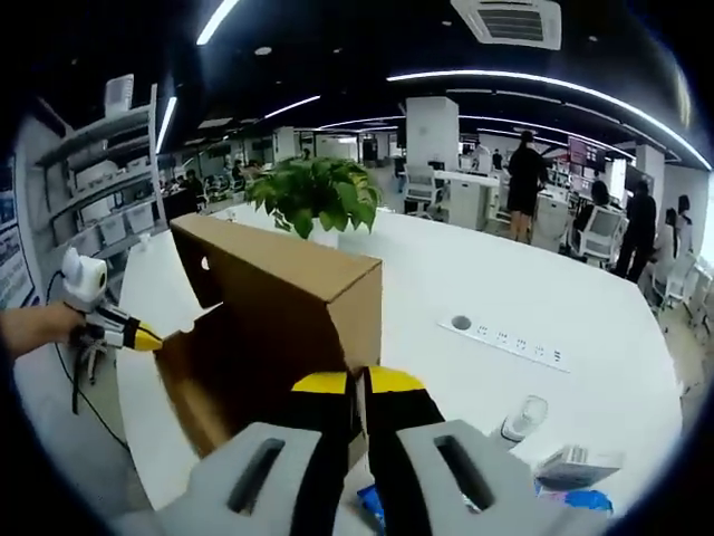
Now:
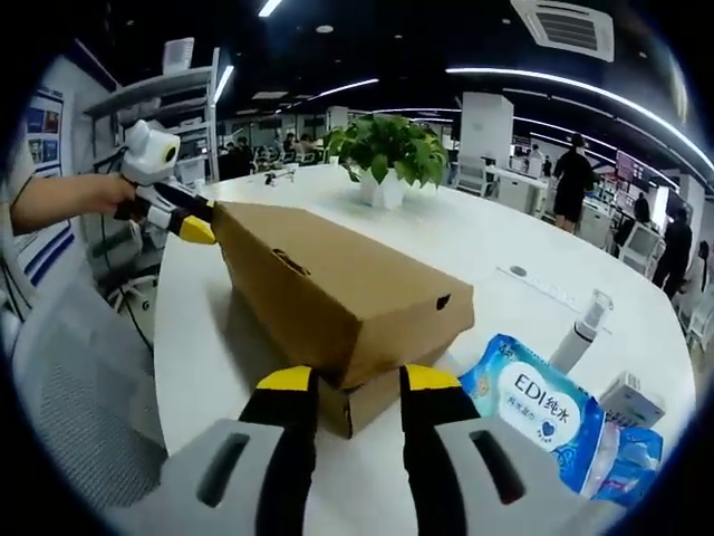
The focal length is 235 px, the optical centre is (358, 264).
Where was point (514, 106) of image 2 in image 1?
[459, 106]
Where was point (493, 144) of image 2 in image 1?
[440, 146]
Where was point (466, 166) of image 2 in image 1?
[414, 176]
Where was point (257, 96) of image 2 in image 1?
[202, 125]
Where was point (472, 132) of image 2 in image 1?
[418, 137]
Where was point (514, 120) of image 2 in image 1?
[460, 118]
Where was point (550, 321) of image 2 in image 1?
[494, 381]
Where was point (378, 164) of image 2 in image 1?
[302, 219]
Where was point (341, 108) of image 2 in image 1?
[287, 128]
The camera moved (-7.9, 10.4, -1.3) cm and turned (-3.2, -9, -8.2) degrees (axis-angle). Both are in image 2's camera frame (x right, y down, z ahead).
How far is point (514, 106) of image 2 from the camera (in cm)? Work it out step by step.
Match in image 1: (459, 106)
Lens distortion: too large to triangulate
Estimated depth ≈ 392.9 cm
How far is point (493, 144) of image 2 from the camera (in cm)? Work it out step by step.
Match in image 1: (440, 146)
Lens distortion: too large to triangulate
Estimated depth ≈ 413.1 cm
